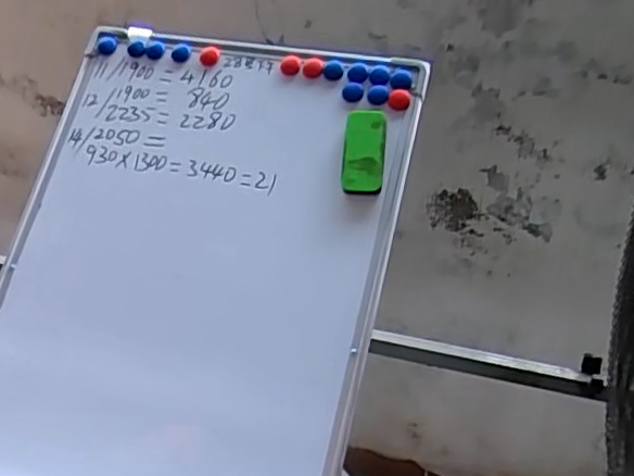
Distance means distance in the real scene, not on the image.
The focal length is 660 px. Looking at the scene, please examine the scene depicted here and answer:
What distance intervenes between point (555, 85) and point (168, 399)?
0.926m

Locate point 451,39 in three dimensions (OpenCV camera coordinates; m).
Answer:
(0.255, -0.376, 1.246)

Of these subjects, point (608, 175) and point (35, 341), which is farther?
point (608, 175)

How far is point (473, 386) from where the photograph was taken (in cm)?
156.6

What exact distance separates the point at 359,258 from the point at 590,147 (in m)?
0.731

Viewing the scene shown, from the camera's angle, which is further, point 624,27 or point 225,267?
point 624,27

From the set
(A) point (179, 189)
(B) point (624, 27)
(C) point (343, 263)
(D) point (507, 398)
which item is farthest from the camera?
(D) point (507, 398)

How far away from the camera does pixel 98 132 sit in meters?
0.922

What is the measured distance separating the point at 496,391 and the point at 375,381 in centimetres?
29.7

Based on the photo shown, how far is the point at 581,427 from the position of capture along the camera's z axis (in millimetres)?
1515

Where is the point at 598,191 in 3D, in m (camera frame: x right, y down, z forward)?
(0.571, -0.093, 1.326)

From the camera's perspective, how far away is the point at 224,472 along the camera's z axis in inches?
34.43

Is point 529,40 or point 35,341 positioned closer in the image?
point 35,341

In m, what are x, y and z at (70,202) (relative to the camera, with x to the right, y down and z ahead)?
(-0.347, -0.050, 0.926)

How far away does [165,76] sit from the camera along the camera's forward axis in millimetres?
921

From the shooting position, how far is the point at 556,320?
1429 mm

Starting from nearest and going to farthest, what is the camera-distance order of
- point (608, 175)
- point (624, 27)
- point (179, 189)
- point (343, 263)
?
point (343, 263), point (179, 189), point (624, 27), point (608, 175)

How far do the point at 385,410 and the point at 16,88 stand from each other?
47.78 inches

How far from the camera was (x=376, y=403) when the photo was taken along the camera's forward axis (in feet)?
5.560

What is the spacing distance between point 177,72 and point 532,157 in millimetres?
756

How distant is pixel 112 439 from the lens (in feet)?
2.911

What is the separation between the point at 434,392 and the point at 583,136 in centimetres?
70.7

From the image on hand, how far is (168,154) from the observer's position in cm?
88.5
